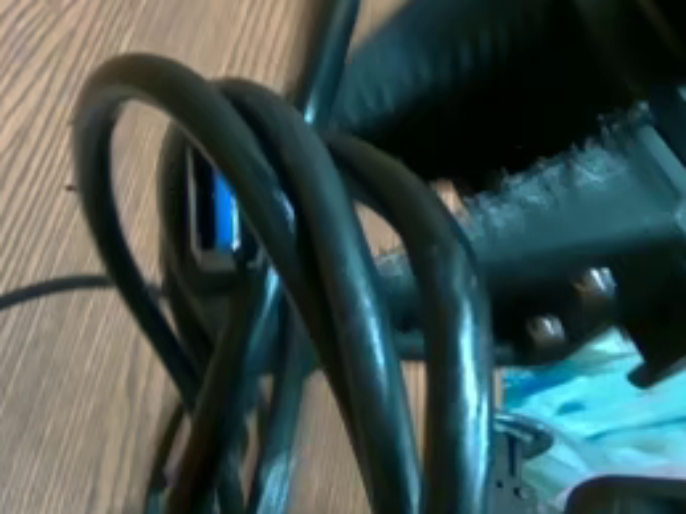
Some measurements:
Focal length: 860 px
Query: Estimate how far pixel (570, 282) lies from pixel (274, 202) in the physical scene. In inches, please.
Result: That's roughly 3.0 inches.
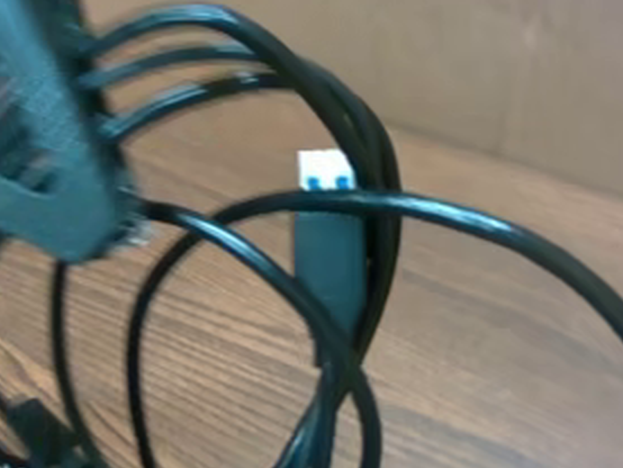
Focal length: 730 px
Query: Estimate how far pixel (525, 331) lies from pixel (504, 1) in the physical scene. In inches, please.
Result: That's roughly 9.7 inches.
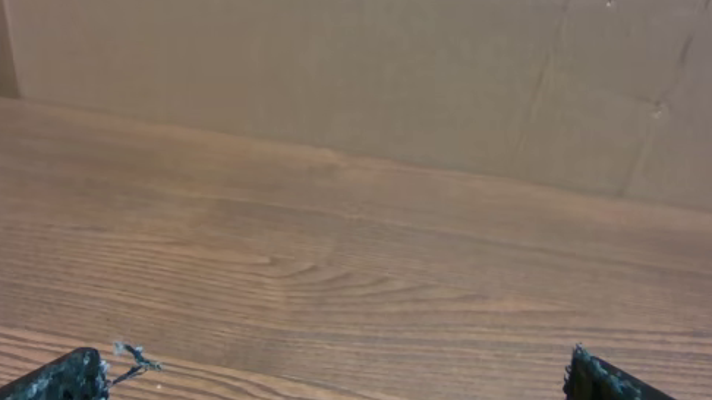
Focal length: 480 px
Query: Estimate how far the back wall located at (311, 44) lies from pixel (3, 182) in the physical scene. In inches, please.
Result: That's roughly 14.2 inches.
